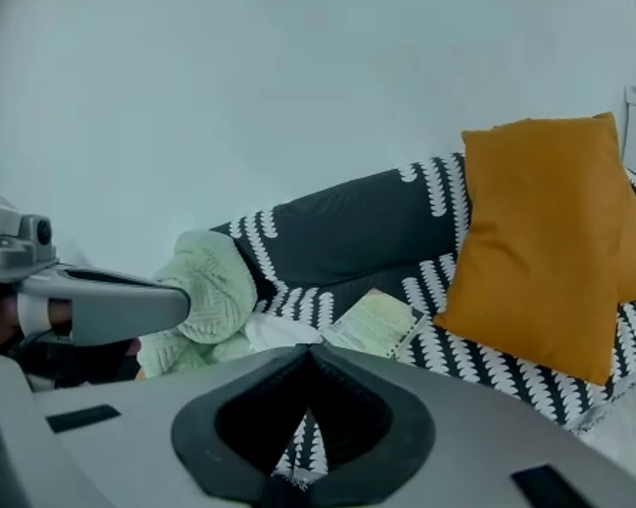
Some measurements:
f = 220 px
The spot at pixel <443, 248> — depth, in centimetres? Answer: Roughly 65.6 cm.
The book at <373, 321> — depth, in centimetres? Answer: Roughly 52.8 cm.
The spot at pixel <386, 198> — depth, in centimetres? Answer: Roughly 61.6 cm.
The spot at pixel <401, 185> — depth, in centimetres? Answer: Roughly 59.6 cm.
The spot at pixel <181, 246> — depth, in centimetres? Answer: Roughly 68.6 cm.
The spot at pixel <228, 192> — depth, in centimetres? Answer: Roughly 70.0 cm.
